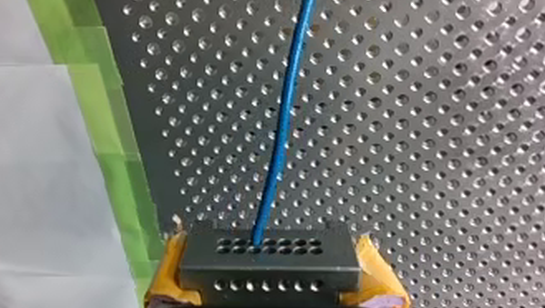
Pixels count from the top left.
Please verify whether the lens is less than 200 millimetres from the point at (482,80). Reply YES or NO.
NO
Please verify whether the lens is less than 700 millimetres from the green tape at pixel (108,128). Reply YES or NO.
YES
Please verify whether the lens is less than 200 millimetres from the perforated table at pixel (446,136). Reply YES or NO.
NO
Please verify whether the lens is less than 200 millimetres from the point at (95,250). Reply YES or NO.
NO
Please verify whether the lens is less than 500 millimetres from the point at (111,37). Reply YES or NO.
YES
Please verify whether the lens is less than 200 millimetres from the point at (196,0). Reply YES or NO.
NO
